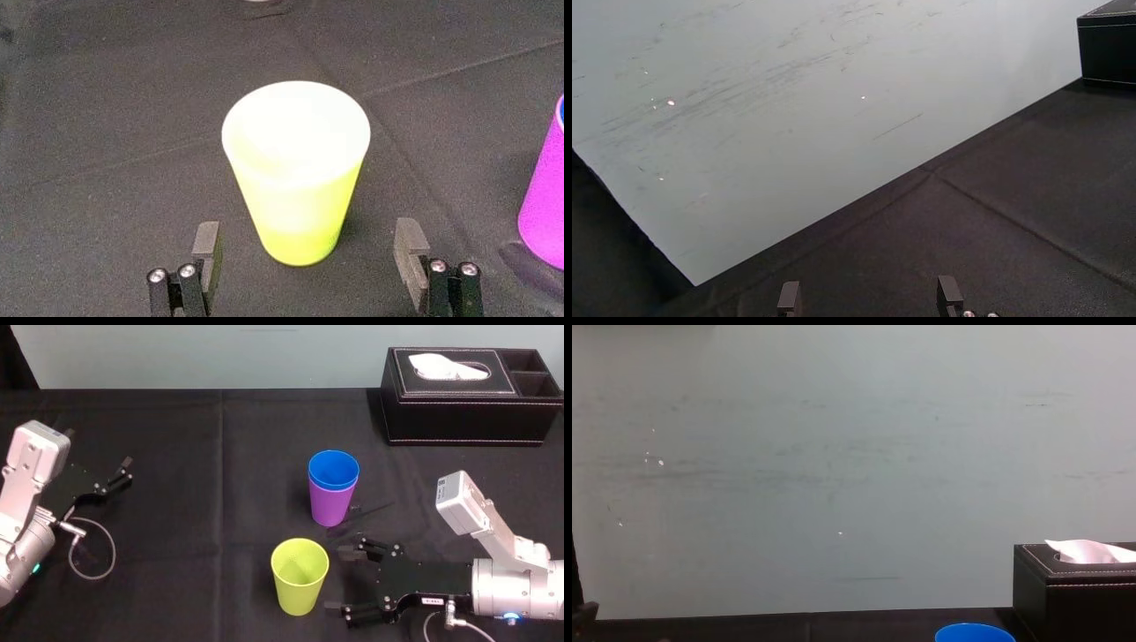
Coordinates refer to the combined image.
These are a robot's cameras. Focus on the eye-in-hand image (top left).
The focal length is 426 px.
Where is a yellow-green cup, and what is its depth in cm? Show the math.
Location: (296, 167)
Endpoints: (275, 83), (337, 238)
Apparent size = sqrt((337 - 275)^2 + (238 - 83)^2) = 167 px
Physical size ≈ 8.2 cm
Depth = focal length * physical size / apparent size = 426 * 8.2 / 167 = 20.9 cm
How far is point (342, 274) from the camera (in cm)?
22.0
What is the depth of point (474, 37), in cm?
37.3
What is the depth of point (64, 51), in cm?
38.3
